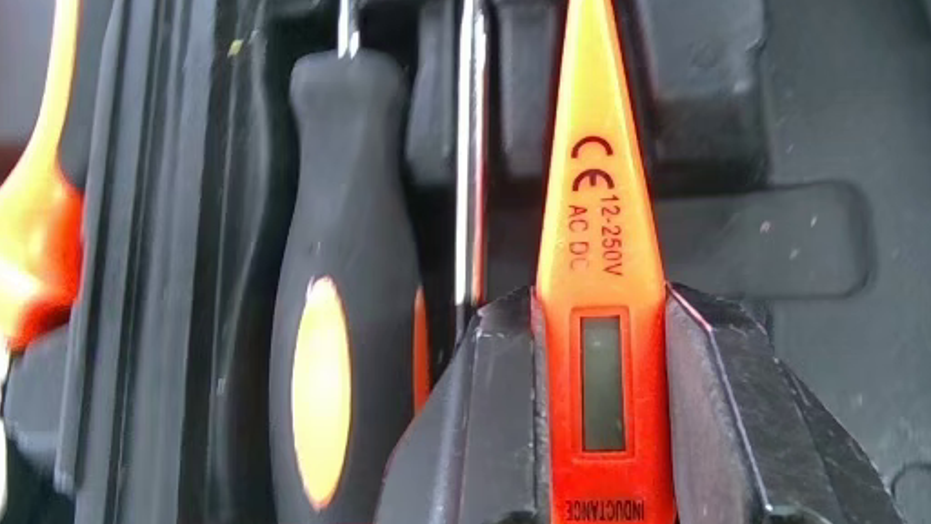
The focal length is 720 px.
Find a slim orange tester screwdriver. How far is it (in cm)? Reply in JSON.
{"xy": [600, 293], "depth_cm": 9.1}
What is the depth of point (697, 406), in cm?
7.5
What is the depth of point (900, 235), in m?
0.113
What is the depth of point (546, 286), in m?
0.092
